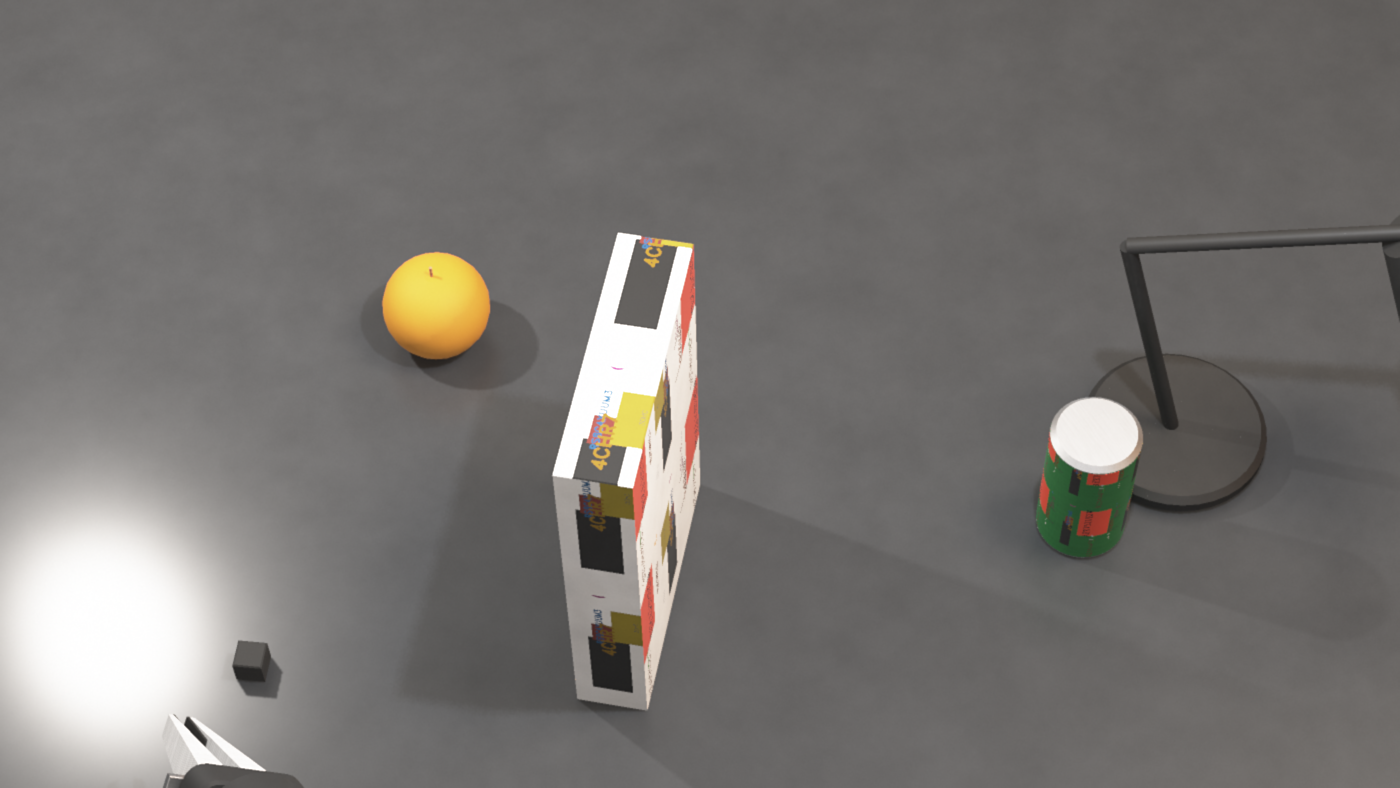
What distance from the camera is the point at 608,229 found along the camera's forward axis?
2.160 m

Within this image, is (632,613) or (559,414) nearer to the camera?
(632,613)

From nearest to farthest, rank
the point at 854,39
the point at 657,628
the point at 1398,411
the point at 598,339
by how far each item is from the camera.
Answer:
the point at 598,339 → the point at 657,628 → the point at 1398,411 → the point at 854,39

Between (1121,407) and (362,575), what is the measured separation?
572 mm

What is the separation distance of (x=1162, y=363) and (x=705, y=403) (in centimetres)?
35.3

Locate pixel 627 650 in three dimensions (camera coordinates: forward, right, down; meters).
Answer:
(1.839, -0.050, 0.178)

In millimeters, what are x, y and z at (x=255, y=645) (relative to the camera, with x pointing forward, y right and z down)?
(1919, -321, 182)

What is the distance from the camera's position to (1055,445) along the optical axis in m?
1.890

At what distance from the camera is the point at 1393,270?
179.7cm

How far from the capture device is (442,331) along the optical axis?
2035mm

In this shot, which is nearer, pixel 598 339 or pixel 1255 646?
pixel 598 339

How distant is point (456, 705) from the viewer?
191.2cm

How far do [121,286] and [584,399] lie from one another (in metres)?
0.588

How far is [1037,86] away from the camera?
2241 millimetres

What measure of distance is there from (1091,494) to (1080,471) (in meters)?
0.028

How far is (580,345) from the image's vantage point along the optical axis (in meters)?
2.094

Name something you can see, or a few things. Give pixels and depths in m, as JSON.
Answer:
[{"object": "block", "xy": [251, 661], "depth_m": 1.911}, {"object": "box", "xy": [630, 470], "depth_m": 1.672}]

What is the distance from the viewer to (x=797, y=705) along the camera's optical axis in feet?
6.260
